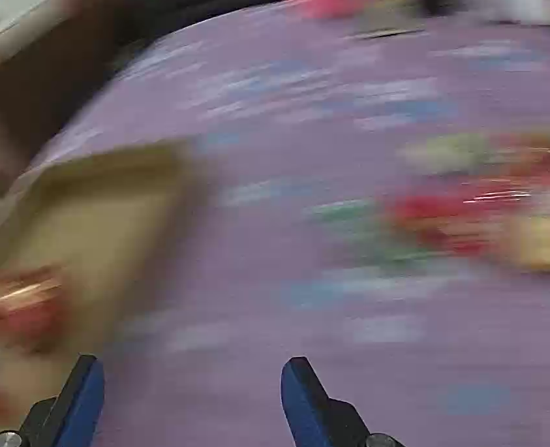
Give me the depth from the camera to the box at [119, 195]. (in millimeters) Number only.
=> 347
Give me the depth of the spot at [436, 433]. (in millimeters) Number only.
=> 151
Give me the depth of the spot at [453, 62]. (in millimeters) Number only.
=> 358
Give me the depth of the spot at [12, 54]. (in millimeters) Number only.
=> 1118
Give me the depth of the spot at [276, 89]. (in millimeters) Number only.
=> 406
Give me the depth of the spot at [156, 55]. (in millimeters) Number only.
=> 627
